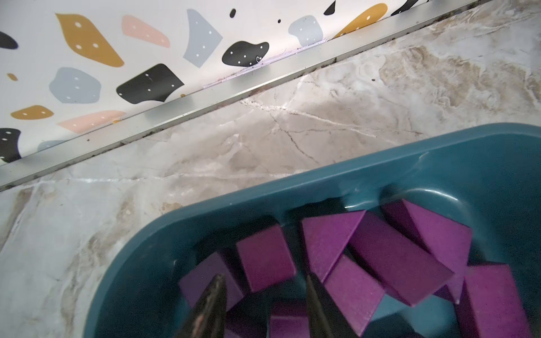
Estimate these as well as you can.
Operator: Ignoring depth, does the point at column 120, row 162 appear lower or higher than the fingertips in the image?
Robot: higher
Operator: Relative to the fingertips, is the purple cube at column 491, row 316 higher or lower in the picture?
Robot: lower
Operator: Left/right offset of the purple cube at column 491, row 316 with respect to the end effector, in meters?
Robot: 0.128 m right
